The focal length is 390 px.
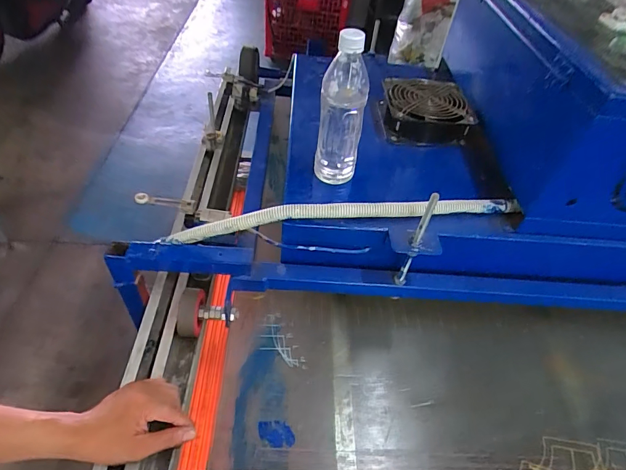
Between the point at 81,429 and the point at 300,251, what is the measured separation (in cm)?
33.5

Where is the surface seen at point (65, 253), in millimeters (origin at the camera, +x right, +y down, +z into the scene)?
(-1044, 77, 1627)

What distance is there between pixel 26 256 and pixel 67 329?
0.39 m

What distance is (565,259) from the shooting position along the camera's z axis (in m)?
0.61

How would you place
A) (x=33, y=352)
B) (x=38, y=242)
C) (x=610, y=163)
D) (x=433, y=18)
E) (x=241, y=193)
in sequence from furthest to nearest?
(x=433, y=18) → (x=38, y=242) → (x=33, y=352) → (x=241, y=193) → (x=610, y=163)

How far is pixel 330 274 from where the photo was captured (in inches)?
23.27

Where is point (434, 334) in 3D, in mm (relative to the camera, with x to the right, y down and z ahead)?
(192, 158, 613)

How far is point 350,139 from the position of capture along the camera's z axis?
21.58 inches

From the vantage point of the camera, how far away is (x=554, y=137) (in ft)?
1.63

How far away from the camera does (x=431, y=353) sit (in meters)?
0.60

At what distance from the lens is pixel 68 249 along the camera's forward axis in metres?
1.66

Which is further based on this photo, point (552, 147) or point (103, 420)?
point (552, 147)

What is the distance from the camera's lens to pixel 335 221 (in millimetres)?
540

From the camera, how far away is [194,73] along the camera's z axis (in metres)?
2.64

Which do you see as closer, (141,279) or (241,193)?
(141,279)

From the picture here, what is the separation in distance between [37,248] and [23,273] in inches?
5.26

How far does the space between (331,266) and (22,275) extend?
148.7cm

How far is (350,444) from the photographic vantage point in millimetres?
512

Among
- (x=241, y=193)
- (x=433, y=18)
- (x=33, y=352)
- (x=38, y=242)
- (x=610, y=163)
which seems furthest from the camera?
(x=433, y=18)

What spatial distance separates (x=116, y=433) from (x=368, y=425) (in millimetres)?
311

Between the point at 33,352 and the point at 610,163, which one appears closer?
the point at 610,163

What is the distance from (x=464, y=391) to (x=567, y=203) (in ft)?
0.97

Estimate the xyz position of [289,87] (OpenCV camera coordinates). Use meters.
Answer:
(-0.062, -0.386, 1.016)
